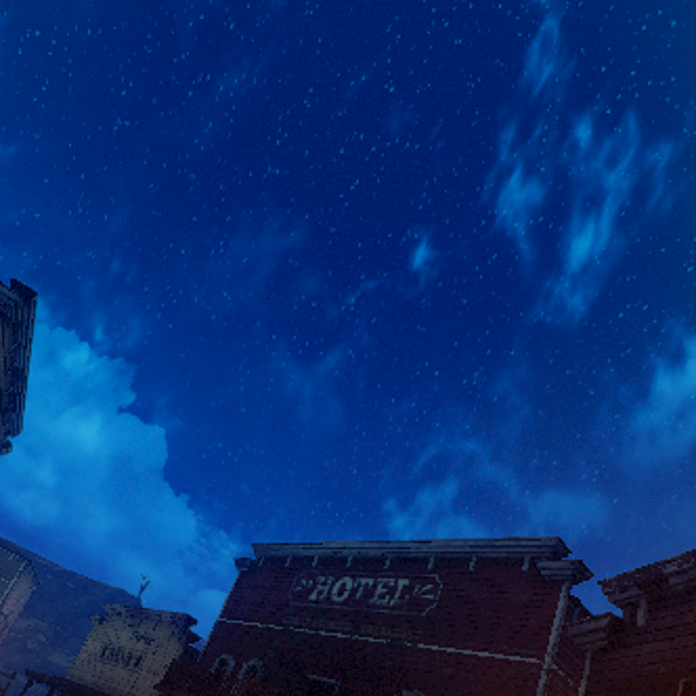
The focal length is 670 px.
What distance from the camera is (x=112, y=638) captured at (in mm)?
33303

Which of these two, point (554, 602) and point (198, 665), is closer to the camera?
point (554, 602)

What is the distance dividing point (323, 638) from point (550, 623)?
8.72 m

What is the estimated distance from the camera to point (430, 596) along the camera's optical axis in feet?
74.3

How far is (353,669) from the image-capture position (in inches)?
874

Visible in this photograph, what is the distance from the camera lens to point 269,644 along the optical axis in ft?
84.1

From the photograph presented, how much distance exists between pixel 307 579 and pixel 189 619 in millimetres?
7288

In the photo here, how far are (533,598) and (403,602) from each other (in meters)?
4.78

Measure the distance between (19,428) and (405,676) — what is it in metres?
21.0

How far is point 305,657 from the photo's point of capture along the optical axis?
24.0 metres

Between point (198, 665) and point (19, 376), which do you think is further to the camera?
point (198, 665)

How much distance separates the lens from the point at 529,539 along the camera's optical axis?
2161cm

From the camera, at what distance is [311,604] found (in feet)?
84.9

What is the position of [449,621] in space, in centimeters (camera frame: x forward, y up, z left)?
(2144, -902, -328)

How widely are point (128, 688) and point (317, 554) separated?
12116 millimetres

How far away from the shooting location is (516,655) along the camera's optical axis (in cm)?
1922

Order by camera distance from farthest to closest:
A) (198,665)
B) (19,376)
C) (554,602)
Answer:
(198,665)
(19,376)
(554,602)

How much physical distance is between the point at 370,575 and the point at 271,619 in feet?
16.7

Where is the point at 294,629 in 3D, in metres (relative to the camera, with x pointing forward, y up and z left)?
(25.39, -11.38, 2.12)

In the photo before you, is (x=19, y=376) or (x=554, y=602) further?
(x=19, y=376)

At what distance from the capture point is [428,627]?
21.7m

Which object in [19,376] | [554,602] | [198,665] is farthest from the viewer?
[198,665]

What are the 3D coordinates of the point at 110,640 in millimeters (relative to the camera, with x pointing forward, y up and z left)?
(33262, -16125, 13045)
